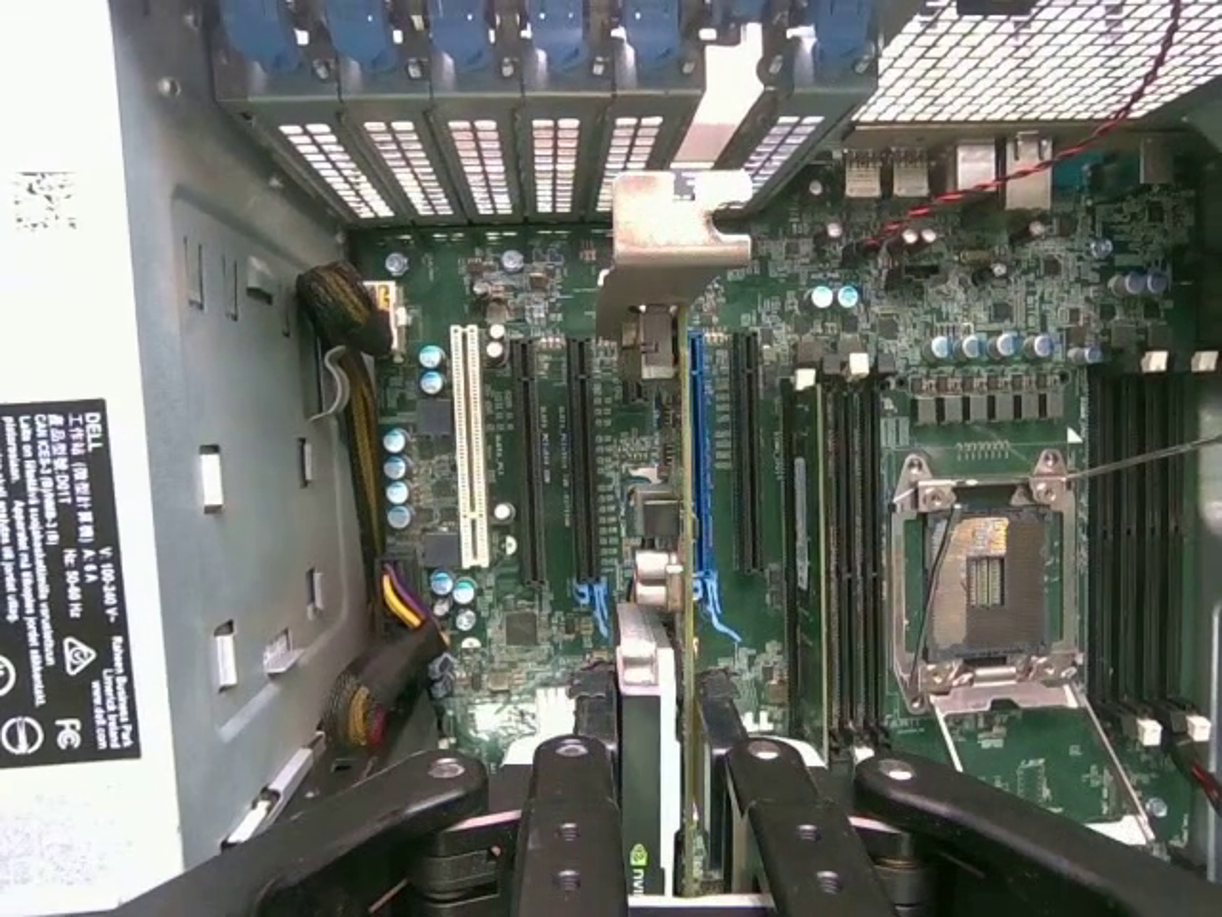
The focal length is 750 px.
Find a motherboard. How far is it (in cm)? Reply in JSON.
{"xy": [913, 583], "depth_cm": 29.3}
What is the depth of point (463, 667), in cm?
28.3
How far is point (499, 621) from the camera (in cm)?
28.3
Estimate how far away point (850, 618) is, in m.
0.29
